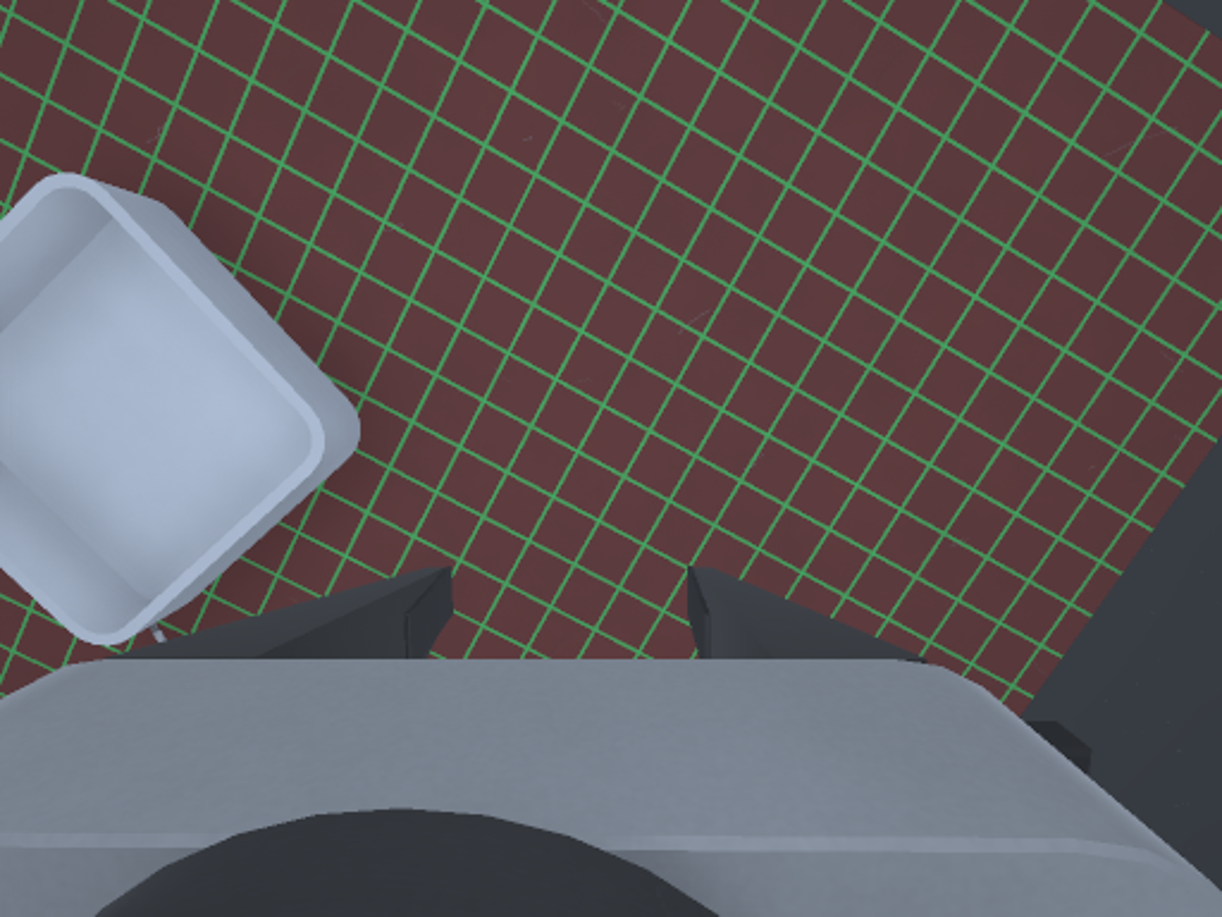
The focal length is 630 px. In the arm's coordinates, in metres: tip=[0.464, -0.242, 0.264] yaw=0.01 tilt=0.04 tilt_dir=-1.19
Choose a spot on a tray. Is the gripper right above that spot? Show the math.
Tray: at (142, 409)
Spot straight below the gripper: (593, 451)
Error right in the image ~ -0.241 m
Error up in the image ~ 0.025 m
Image right, in the arm's axes = (cos(yaw), sin(yaw)) = (cos(0.01), sin(0.01)) = (1.000, 0.010)
Image up, in the arm's axes = (-sin(yaw), cos(yaw)) = (-0.010, 1.000)
Move = error right * image right + error up * image up = -0.241 * (1.000, 0.010) + 0.025 * (-0.010, 1.000) = (-0.241, 0.023) m
New position = tip + move = (0.464, -0.242) + (-0.241, 0.023) = (0.223, -0.219) m
Length of the move = sqrt((-0.241)**2 + 0.023**2) = 0.242 m
Lined up (within 0.02 m)? 0.242 >= 0.02, so no
